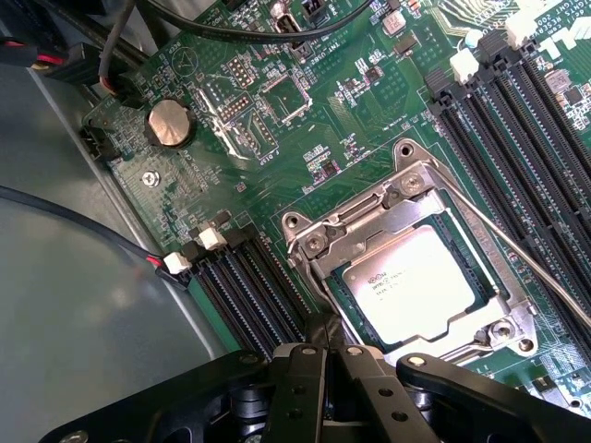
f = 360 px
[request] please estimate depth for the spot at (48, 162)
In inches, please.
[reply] About 5.7 in.
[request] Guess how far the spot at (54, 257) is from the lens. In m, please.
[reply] About 0.125 m.
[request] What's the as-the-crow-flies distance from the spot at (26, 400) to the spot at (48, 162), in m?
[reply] About 0.093 m.
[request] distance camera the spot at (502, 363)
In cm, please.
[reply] About 15.2 cm.
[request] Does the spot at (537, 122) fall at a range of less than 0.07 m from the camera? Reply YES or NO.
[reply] NO.
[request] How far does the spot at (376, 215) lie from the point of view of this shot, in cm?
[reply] About 14.6 cm.
